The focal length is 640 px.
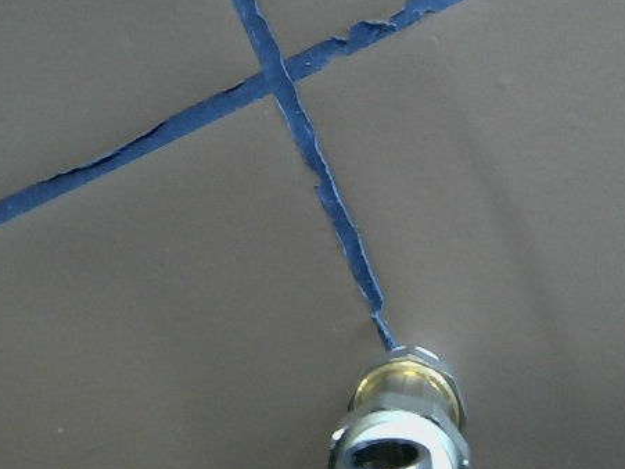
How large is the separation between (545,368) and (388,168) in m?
0.10

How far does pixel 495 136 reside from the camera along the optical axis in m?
0.25

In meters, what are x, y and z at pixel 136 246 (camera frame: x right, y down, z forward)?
(-0.077, 0.005, 0.283)

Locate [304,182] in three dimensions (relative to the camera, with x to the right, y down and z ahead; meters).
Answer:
(-0.003, -0.022, 0.266)

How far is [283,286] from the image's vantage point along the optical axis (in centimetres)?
27.2

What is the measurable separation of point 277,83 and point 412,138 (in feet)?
0.20

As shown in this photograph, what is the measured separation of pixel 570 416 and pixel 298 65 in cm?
17.8

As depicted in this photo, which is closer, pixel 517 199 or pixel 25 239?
pixel 517 199

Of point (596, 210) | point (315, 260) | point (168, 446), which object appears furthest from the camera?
point (168, 446)

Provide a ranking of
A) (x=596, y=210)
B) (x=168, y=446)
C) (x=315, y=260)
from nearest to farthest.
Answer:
(x=596, y=210) < (x=315, y=260) < (x=168, y=446)

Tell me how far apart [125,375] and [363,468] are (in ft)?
0.49

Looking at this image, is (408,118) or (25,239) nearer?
(408,118)

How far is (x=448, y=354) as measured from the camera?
26.1 cm

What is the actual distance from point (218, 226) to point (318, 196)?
0.04 m

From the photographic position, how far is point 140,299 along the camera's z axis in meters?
0.29

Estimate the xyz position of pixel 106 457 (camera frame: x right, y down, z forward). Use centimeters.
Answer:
(-9.2, 9.9, 29.7)

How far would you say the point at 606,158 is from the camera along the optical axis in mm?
242

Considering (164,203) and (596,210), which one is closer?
(596,210)

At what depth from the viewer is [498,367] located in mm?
258

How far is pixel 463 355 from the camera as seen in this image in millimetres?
260

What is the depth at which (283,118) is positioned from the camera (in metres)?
0.27

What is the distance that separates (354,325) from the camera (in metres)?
0.27

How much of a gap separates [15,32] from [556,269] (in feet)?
0.83
